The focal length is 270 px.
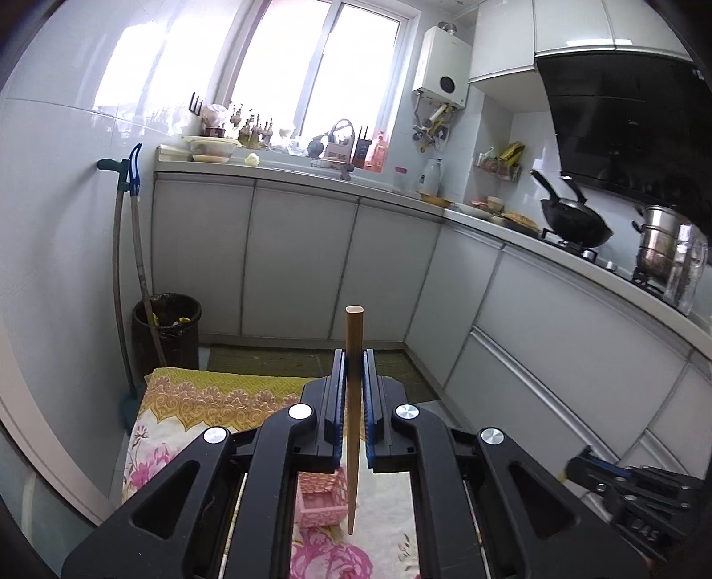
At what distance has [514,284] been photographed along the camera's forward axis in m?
0.792

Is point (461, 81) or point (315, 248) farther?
point (461, 81)

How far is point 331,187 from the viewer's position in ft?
3.157

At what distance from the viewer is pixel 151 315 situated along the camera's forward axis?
1.801ft

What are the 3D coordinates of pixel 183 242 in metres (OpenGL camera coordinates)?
(-0.650, 0.183, -0.875)

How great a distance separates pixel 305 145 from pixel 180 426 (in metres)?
1.523

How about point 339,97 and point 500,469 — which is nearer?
point 500,469

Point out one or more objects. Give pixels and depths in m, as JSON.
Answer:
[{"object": "wok", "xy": [574, 223], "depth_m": 0.715}, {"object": "pink perforated holder", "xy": [321, 499], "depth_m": 0.357}, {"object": "black waste bin", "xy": [167, 330], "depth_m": 0.686}, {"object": "light wooden chopstick", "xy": [354, 401], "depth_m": 0.118}, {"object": "leaning stick", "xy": [138, 267], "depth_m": 0.494}]

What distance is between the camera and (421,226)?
45.57 inches

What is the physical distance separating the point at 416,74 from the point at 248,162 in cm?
116.7

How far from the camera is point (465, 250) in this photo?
102.6 centimetres

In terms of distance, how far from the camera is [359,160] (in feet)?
4.850

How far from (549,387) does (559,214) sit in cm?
59.7

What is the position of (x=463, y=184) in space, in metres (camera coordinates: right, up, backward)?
(0.616, 0.612, -1.413)

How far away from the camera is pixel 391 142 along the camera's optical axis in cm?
148.7

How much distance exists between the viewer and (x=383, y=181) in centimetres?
156.8

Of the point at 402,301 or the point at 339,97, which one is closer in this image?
the point at 402,301

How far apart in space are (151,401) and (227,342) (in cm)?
71.3
